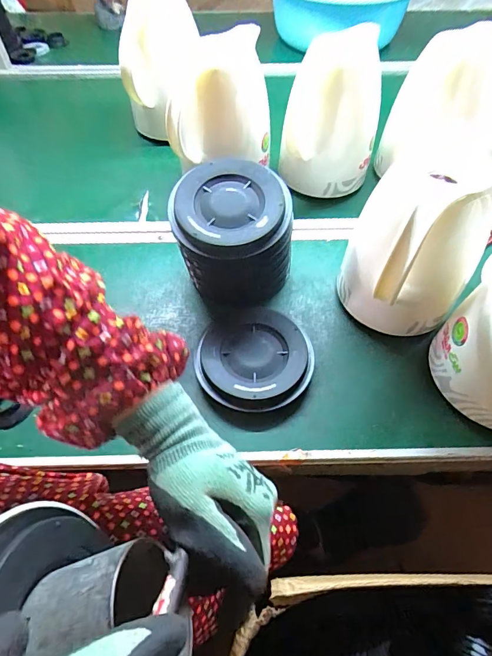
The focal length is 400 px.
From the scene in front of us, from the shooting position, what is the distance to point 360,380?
50.4 cm

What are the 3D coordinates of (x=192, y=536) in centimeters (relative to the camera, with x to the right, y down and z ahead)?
(-3.3, 12.9, 24.9)

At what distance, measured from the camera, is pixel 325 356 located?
0.519 meters

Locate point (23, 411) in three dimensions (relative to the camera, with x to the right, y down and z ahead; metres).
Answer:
(-0.257, 0.097, 0.465)

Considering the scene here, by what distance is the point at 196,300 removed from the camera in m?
0.569

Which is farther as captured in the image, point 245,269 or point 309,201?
point 309,201

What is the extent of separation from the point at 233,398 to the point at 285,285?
0.650 ft

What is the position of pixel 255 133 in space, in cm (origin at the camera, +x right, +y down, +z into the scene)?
(1.6, -33.9, 70.3)

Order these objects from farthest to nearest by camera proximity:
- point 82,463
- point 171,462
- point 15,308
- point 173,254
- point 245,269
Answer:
point 173,254 → point 245,269 → point 82,463 → point 171,462 → point 15,308

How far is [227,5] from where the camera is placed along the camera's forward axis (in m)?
1.119

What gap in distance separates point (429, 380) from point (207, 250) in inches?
12.40

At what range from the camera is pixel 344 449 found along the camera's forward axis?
450 millimetres

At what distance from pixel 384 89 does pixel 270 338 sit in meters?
0.632

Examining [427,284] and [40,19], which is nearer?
[427,284]

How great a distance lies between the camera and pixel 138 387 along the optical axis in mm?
286

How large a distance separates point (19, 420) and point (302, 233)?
46.8 cm

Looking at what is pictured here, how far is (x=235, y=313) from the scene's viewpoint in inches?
21.18

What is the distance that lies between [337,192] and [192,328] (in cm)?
35.1

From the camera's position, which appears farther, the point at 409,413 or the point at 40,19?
the point at 40,19

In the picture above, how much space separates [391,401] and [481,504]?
1.625 feet

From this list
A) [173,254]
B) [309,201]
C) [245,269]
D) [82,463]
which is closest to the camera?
[82,463]

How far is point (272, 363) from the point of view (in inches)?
19.20

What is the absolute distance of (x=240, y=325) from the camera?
520mm
